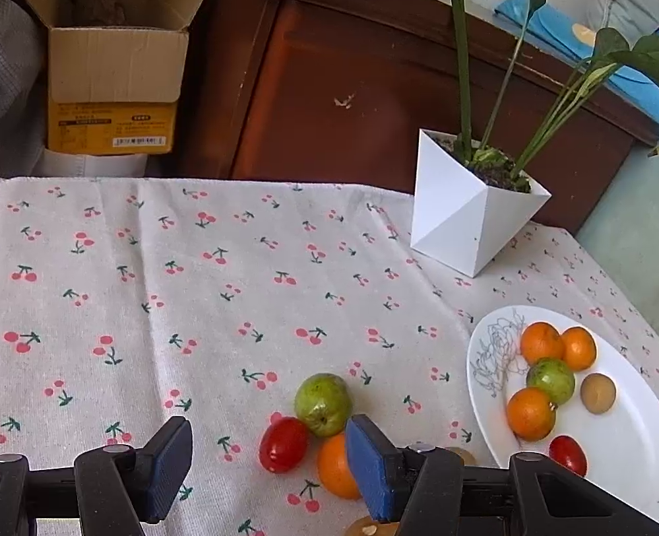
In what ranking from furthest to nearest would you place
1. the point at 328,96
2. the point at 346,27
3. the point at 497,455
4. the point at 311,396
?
the point at 328,96 > the point at 346,27 > the point at 497,455 > the point at 311,396

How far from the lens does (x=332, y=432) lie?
0.669 feet

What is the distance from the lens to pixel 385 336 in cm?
28.9

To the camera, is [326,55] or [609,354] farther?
[609,354]

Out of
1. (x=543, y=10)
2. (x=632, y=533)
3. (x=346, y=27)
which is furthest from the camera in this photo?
(x=543, y=10)

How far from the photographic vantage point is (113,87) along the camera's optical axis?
0.389 m

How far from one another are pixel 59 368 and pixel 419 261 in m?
0.269

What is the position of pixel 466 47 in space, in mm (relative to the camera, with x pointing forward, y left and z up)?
(309, -97, 153)

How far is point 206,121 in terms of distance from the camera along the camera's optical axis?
0.398 metres

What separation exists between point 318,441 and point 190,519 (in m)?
0.068

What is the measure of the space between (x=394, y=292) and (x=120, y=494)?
267mm

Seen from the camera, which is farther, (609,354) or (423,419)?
(609,354)

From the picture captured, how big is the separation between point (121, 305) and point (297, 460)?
0.117 metres

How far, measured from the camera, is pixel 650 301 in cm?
48.6

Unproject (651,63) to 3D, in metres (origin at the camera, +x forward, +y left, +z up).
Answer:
(0.210, -0.177, 0.113)

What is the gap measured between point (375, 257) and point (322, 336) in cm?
10.3

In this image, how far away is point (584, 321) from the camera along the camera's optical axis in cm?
39.8

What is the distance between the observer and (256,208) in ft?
1.133

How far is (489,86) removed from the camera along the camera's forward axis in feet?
1.204

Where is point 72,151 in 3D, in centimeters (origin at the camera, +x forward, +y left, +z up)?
(42.7, 24.7, 11.9)

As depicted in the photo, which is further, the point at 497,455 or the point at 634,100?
the point at 634,100

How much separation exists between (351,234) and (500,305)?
0.127 metres

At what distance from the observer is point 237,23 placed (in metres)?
0.338
